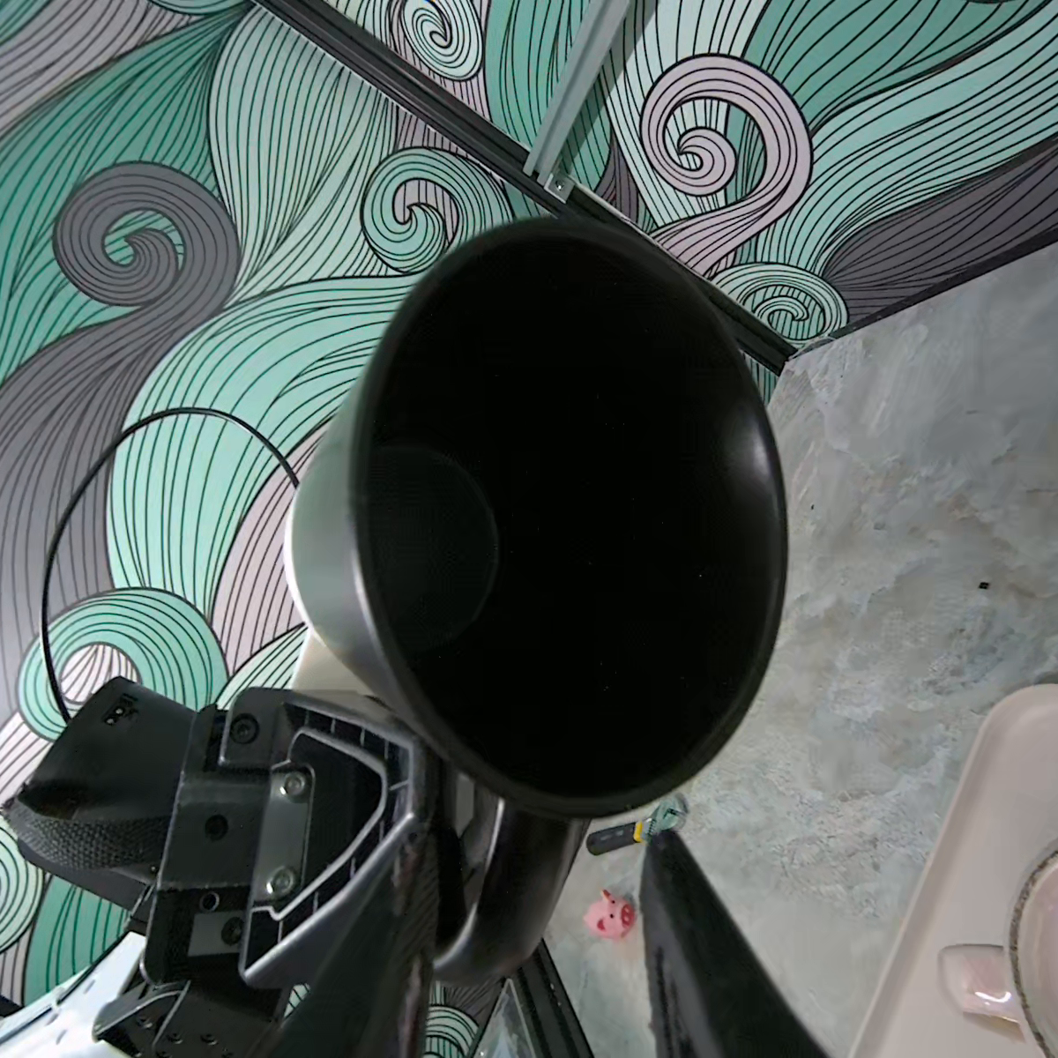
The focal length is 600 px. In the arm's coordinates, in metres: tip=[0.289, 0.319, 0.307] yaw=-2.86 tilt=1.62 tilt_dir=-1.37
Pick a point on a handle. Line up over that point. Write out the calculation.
Handle: at (509, 901)
Going straight down, the gripper lands at: (530, 862)
Offset right in the image ≈ -0.011 m
Offset up in the image ≈ 0.002 m
Image right, in the arm's axes = (cos(yaw), sin(yaw)) = (cos(-2.86), sin(-2.86)) = (-0.961, -0.278)
Image up, in the arm's axes = (-sin(yaw), cos(yaw)) = (0.278, -0.961)
Move = offset right × image right + offset up × image up = -0.011 × (-0.961, -0.278) + 0.002 × (0.278, -0.961) = (0.011, 0.001) m
New position = tip + move = (0.289, 0.319) + (0.011, 0.001) = (0.300, 0.320) m
Length of the move = √(0.011² + 0.001²) = 0.011 m
Lined up to begin with (within 0.02 m)? 0.011 < 0.02, so yes
